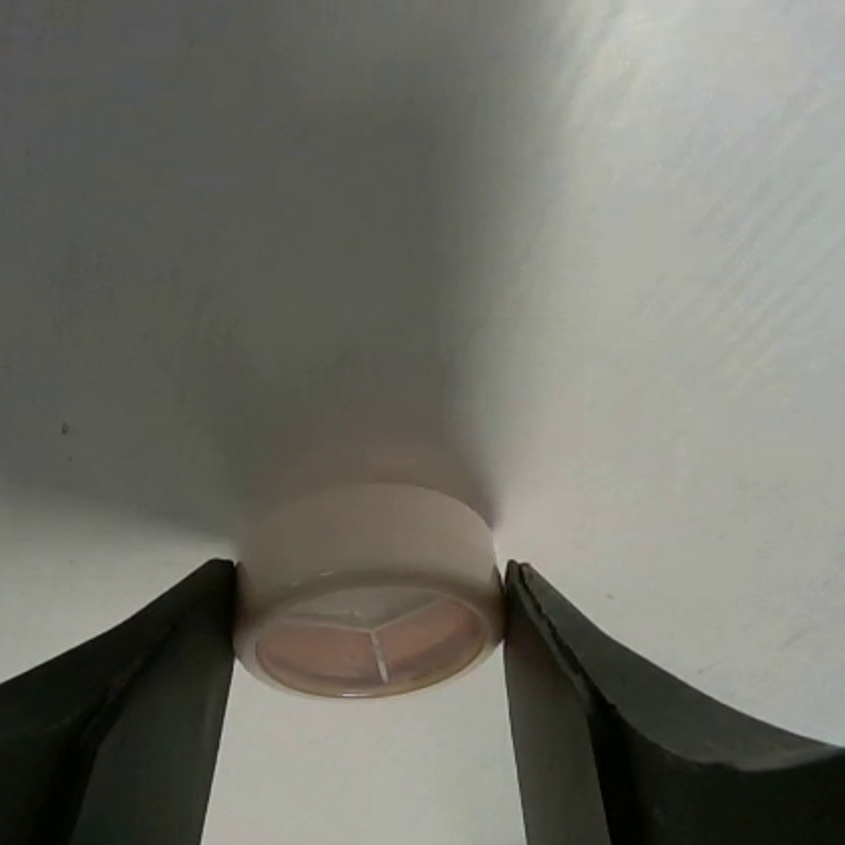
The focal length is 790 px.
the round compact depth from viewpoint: 0.13 meters
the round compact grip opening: 0.04 meters
